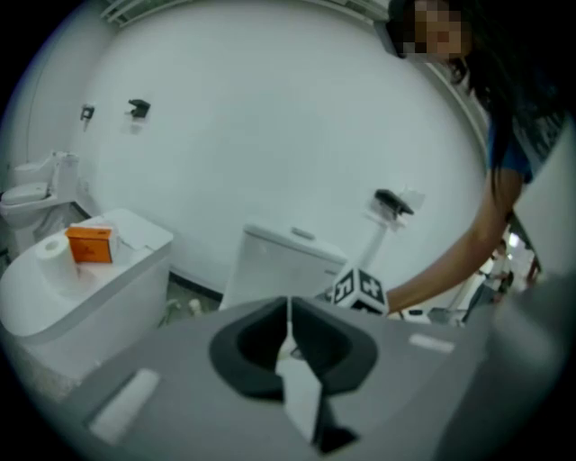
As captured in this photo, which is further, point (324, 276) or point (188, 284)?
point (188, 284)

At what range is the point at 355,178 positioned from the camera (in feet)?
2.28

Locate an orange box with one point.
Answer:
(89, 243)

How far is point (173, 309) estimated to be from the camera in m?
0.60

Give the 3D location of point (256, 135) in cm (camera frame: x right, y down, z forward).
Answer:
(-16.8, -48.1, 59.5)

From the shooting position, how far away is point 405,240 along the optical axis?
856 millimetres

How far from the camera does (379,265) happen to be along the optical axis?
88.3 centimetres

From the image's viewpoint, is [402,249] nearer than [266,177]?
No

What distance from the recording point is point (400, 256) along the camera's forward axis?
34.99 inches

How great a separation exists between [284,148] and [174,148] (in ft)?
2.08

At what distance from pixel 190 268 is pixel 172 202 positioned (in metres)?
0.43

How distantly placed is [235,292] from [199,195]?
553 mm

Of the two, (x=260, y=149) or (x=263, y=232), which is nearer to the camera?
(x=263, y=232)

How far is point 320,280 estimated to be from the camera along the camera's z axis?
435mm

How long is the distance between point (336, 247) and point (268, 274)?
27.7 cm

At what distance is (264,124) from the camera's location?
583mm

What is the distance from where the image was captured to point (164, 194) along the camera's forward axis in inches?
24.40

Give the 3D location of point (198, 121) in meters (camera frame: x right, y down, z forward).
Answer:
(-0.496, -0.598, 0.538)
